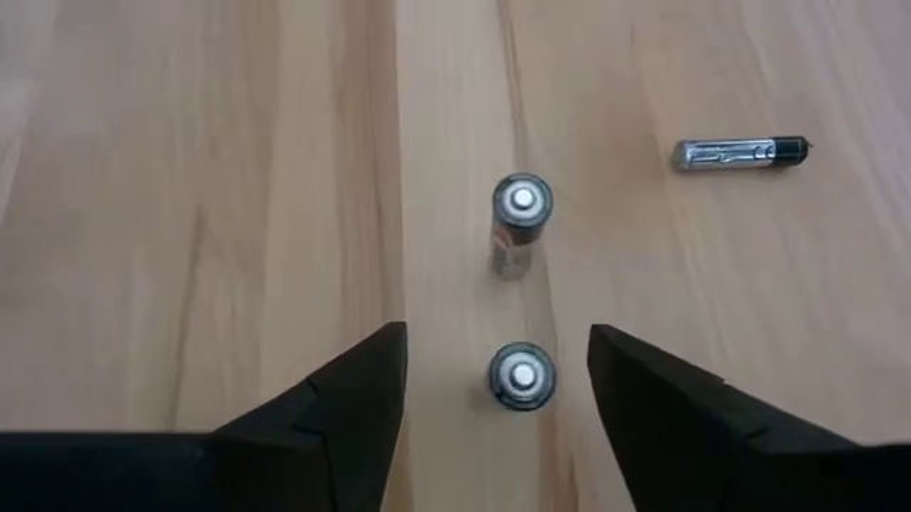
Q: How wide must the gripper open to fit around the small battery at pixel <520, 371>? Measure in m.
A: 0.013 meters.
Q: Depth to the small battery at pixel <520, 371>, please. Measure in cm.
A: 9.1 centimeters.
